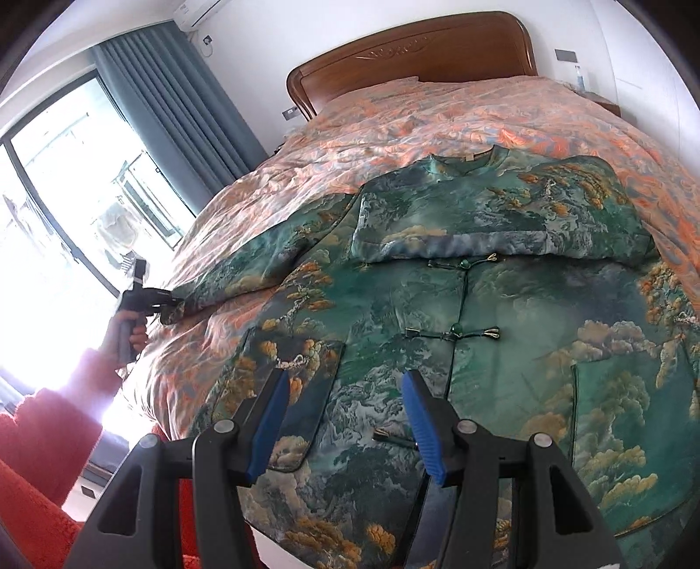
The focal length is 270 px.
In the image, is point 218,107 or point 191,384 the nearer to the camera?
point 191,384

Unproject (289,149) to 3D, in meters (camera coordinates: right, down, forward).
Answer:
(-0.320, -0.879, 1.357)

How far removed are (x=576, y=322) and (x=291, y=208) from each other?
2.040 ft

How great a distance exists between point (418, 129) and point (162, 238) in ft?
8.60

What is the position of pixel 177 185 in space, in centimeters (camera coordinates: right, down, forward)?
(-130.4, -90.8, 166.6)

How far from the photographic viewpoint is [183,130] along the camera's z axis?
61.30 inches

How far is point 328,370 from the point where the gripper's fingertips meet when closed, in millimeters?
118

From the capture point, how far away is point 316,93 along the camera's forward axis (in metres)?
1.61

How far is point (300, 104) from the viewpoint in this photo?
173.4 cm

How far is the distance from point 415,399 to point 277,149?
273.6 cm

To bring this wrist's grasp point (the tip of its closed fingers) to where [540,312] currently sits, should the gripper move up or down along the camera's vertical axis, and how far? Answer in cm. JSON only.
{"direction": "up", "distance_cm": 2.7}

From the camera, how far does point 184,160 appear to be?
1623 mm

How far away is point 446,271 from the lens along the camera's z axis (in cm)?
27.5

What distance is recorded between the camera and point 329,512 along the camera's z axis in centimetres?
15.6

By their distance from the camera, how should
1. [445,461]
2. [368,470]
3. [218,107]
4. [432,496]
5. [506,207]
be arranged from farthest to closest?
1. [218,107]
2. [506,207]
3. [368,470]
4. [432,496]
5. [445,461]

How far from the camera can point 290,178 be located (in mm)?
859

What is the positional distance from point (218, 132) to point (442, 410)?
2635 mm

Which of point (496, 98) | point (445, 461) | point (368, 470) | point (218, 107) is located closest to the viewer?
point (445, 461)

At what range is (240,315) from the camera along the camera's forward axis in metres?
0.41

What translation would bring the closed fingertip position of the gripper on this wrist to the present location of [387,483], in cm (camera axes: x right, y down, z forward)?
(2.8, 8.7, 2.3)

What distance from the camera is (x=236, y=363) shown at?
29.9 cm

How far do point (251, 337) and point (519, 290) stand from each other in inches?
11.94

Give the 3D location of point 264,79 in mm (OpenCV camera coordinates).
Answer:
(-702, -1932, 1668)

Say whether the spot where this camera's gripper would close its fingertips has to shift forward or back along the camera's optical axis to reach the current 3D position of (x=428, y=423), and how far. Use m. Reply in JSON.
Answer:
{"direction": "back", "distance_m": 0.049}

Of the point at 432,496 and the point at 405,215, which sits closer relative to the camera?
the point at 432,496

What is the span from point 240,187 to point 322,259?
904 millimetres

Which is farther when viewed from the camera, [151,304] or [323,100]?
[323,100]
